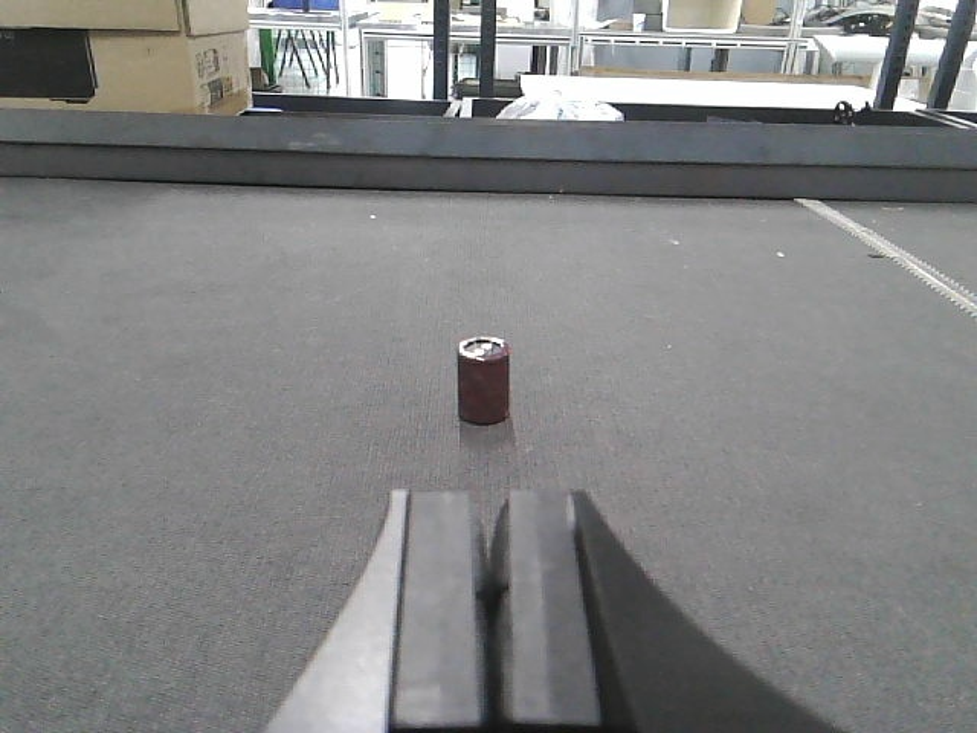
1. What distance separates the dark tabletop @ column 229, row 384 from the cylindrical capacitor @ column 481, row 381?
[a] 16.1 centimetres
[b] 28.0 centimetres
[a]
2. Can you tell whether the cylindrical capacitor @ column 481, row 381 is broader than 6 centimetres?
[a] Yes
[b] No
[b]
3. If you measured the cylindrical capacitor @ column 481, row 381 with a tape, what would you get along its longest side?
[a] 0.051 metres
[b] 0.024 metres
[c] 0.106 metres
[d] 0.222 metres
[a]
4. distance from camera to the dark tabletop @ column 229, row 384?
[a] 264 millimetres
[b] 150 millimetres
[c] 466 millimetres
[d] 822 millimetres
[c]
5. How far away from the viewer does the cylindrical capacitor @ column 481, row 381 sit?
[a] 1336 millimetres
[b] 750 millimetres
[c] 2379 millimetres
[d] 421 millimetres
[d]
